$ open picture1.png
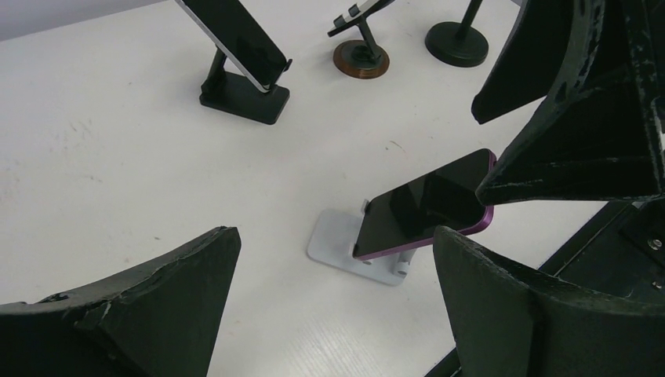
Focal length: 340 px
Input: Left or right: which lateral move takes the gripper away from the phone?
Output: Left.
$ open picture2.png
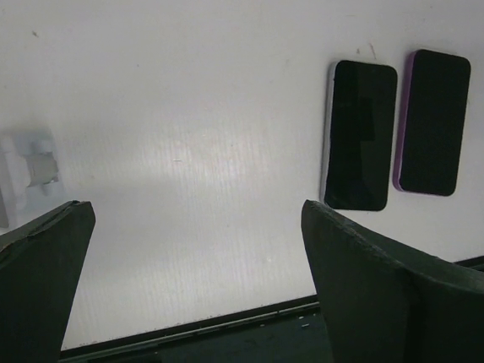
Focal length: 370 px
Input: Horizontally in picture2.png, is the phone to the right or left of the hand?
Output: Right.
